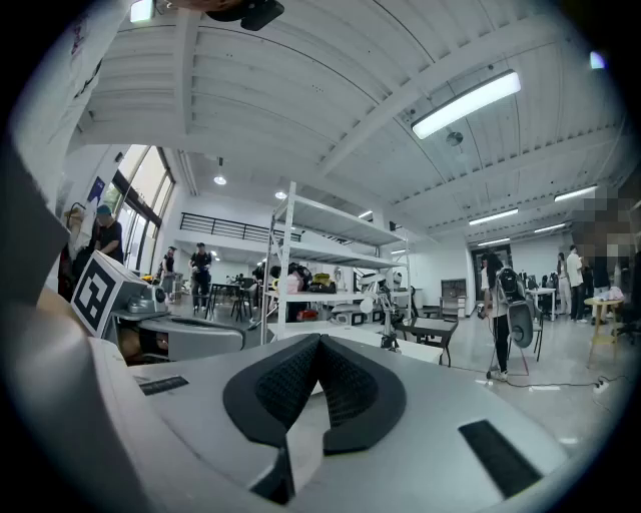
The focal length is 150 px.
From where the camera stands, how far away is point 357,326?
1.62 m

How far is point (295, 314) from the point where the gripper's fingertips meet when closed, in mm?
2302

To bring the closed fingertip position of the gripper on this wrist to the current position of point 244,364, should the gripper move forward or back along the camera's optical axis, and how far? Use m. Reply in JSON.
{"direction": "back", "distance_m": 0.047}

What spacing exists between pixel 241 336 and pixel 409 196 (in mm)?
3437

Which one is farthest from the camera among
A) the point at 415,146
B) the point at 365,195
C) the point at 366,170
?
the point at 365,195

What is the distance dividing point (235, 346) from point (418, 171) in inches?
112.76

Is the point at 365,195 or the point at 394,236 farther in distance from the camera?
the point at 365,195

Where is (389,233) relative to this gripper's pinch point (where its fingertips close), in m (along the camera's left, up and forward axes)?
(-0.943, 0.359, 1.828)

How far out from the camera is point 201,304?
123.37 inches

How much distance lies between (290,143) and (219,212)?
6082 millimetres

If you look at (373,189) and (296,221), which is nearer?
(296,221)

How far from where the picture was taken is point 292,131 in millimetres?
1504

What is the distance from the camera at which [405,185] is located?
237.7 centimetres

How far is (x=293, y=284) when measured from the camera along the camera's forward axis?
1.28m

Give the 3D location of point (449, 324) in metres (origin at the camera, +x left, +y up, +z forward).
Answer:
(-1.515, -0.798, 1.361)

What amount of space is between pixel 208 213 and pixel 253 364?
7880 mm

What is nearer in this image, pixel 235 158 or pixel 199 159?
pixel 235 158

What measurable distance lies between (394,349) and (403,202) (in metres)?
3.12

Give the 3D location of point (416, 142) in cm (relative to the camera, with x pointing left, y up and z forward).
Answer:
(-123.3, 146.5, 147.1)

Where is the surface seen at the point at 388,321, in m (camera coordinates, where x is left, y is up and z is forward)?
(-0.313, -0.300, 0.631)

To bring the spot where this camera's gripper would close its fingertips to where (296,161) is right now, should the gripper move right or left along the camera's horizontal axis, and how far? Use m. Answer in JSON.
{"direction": "left", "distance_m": 0.326}

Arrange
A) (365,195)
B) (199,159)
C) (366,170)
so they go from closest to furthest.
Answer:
(366,170) → (365,195) → (199,159)

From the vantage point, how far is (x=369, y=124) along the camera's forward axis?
1.22 m

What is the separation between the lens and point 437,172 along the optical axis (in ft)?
6.22

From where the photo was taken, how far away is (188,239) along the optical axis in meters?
5.20

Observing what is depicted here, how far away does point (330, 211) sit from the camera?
141.5 centimetres

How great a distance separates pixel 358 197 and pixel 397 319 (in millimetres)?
2033
